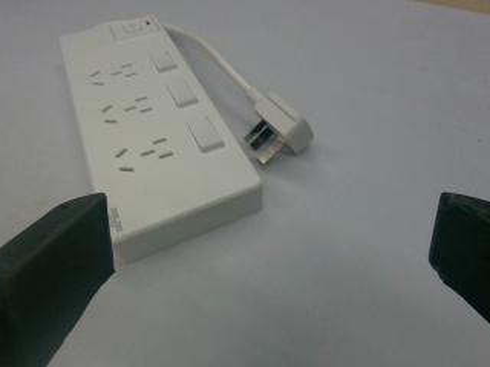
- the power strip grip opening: 0.082 m
